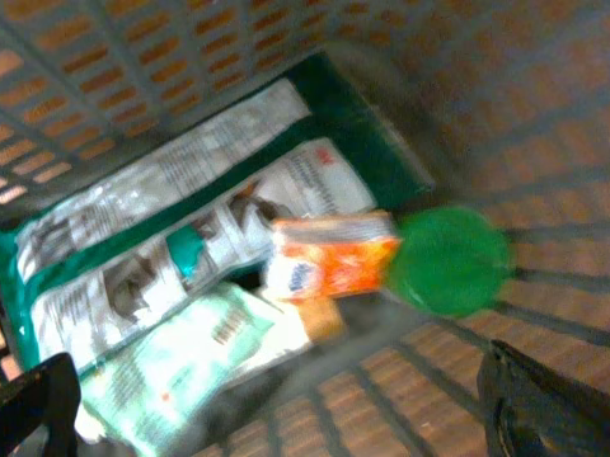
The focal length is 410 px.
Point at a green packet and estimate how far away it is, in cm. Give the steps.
Position in the image: (150, 386)
Endpoints: (109, 433), (234, 286)
Apparent size = √((234 − 109)² + (433 − 286)²) = 193 px
Physical size ≈ 11.8 cm
Depth = focal length × physical size ÷ apparent size = 410 × 11.8 ÷ 193 = 25.1 cm
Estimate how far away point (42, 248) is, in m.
0.302
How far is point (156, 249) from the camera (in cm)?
27.9
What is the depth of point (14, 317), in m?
0.285
